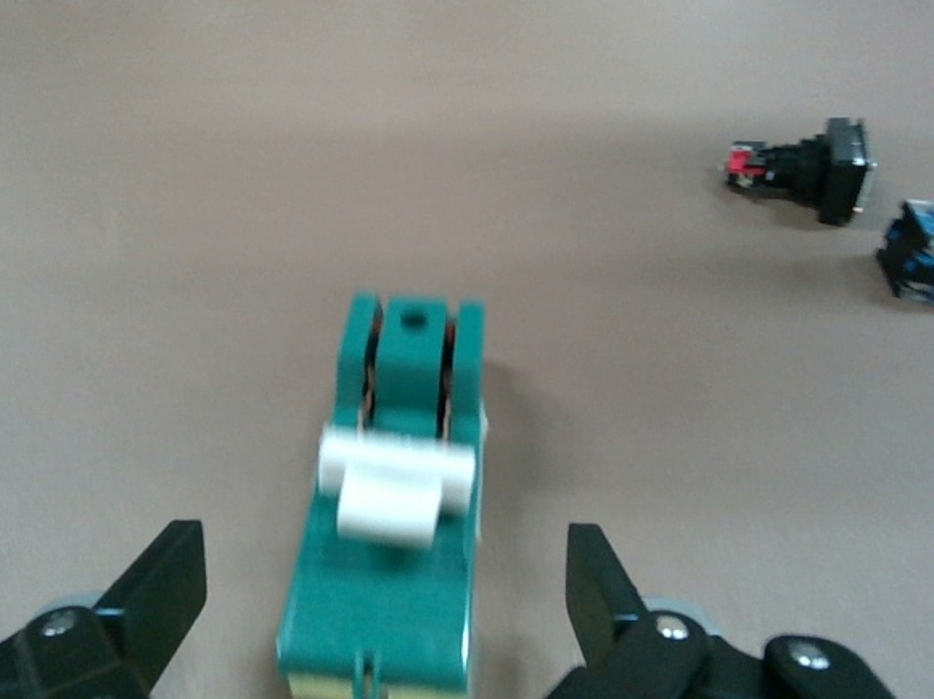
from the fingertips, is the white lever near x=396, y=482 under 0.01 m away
no
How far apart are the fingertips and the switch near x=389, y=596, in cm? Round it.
~2 cm
